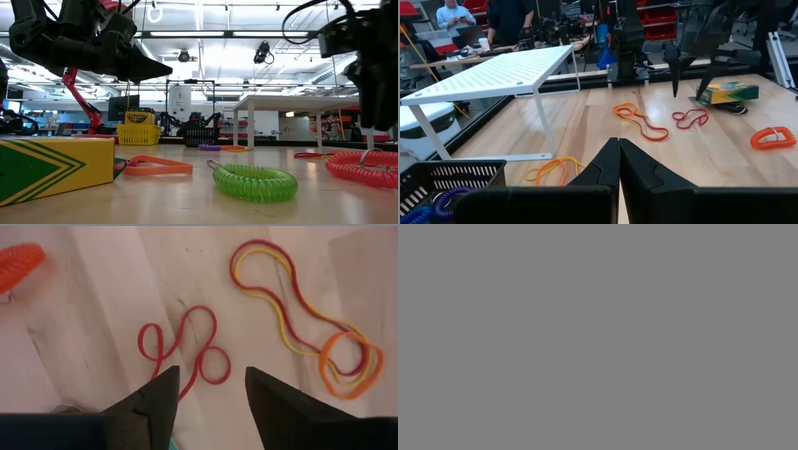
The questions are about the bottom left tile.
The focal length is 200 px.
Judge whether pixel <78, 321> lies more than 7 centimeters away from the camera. yes
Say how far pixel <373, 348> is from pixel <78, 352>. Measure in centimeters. 23.6
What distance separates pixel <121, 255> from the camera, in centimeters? 13.7
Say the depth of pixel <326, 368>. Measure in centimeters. 16.8
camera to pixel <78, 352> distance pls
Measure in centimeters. 14.0
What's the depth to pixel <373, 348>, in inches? 6.8
